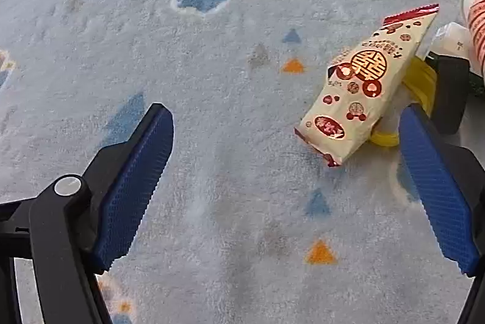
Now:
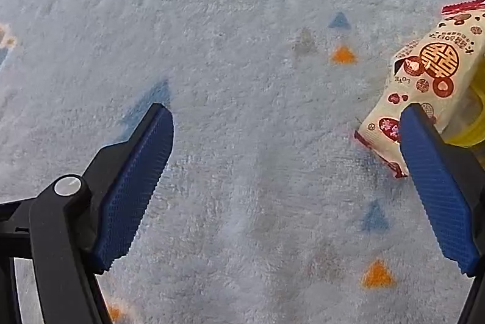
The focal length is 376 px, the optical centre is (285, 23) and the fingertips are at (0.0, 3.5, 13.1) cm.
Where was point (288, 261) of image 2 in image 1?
[241, 239]
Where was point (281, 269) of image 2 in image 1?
[235, 246]
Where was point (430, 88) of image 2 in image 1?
[360, 89]
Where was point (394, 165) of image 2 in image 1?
[328, 156]
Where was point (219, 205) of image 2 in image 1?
[184, 194]
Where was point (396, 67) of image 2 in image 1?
[329, 73]
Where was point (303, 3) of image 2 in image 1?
[260, 22]
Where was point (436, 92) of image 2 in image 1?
[365, 93]
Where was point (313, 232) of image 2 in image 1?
[263, 215]
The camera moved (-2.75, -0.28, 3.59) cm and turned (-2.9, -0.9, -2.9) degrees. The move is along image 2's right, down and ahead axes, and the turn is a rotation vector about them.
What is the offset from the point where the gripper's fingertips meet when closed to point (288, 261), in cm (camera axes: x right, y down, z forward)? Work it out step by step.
In image 1: (241, 239)
Lens distortion: too large to triangulate
Depth by eye ≈ 14.6 cm
Right of the camera ≈ 0.1 cm
Down from the camera ≈ 10.8 cm
Offset = (right, down, depth) - fingertips = (0.1, 10.8, 14.6) - (0.0, 3.5, 13.1) = (0.1, 7.3, 1.5) cm
Between the fingers? no
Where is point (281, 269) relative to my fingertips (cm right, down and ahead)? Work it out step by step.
In image 1: (235, 246)
Lens distortion: too large to triangulate
Depth by eye ≈ 14.3 cm
Right of the camera ≈ -0.2 cm
Down from the camera ≈ 11.1 cm
Offset = (right, down, depth) - fingertips = (-0.2, 11.1, 14.3) - (0.0, 3.5, 13.1) = (-0.2, 7.6, 1.2) cm
Between the fingers? no
